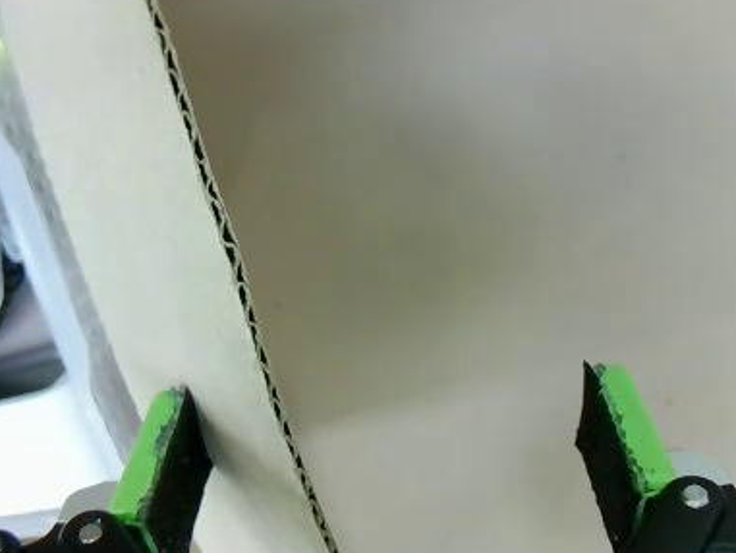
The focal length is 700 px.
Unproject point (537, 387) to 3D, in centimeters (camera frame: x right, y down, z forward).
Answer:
(7.9, 5.2, 32.0)

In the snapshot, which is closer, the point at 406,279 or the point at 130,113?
the point at 130,113

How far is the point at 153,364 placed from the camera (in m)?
0.152

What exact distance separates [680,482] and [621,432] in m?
0.017

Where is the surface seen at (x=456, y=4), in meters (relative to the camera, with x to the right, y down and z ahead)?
(0.037, -0.113, 0.277)

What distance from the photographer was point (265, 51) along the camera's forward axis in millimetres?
284

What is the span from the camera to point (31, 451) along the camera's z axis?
0.256 m

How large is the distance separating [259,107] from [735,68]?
215 millimetres

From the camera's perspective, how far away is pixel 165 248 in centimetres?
12.8

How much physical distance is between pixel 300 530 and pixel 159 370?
0.047 metres

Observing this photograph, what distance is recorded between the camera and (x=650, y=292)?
0.307m

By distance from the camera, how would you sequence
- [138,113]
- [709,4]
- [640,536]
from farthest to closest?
[709,4], [138,113], [640,536]

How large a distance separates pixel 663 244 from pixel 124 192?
0.249 m

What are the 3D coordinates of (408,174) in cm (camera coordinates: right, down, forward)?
(1.7, -4.3, 29.6)

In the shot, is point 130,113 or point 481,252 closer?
point 130,113

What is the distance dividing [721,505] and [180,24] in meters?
0.272

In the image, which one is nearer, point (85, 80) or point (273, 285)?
point (85, 80)

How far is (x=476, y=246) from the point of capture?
30.3 centimetres

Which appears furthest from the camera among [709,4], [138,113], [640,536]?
[709,4]

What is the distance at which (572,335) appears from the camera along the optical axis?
1.027 feet

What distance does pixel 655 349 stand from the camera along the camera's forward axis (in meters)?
0.314

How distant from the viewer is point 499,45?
0.922 feet

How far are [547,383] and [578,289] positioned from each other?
0.155 ft
